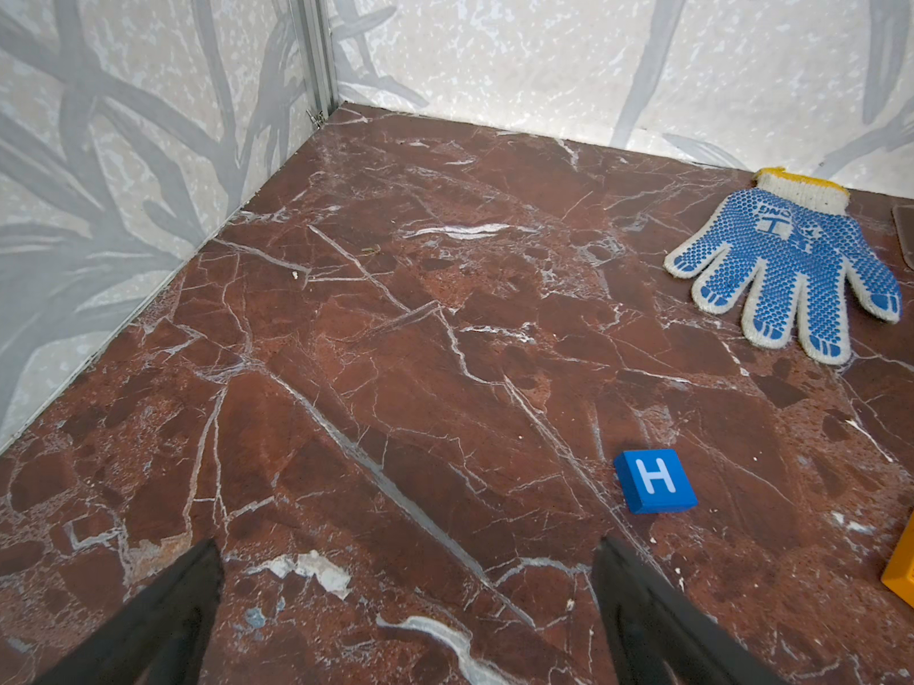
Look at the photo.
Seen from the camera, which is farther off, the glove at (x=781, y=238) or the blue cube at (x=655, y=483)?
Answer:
the glove
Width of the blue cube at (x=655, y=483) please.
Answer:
1.4 inches
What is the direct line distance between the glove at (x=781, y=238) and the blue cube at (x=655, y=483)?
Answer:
10.7 inches
